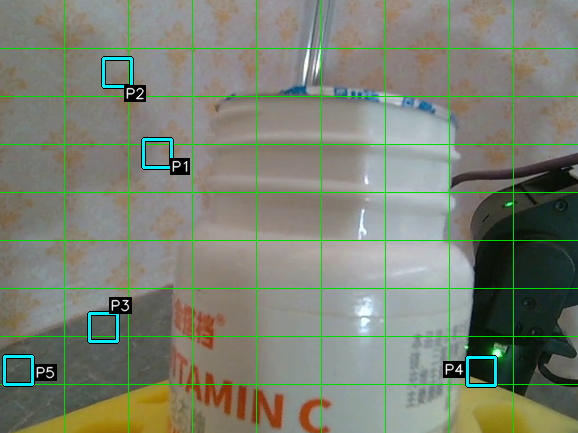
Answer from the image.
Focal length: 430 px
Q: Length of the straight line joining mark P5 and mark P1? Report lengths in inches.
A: approx. 12.0 inches
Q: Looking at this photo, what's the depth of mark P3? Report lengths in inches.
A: approx. 21.1 inches
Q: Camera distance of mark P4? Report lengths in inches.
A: approx. 9.4 inches
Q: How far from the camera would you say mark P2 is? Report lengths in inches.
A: approx. 19.9 inches
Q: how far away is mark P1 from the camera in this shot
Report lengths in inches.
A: approx. 23.0 inches
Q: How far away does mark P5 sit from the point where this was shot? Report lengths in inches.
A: approx. 17.5 inches
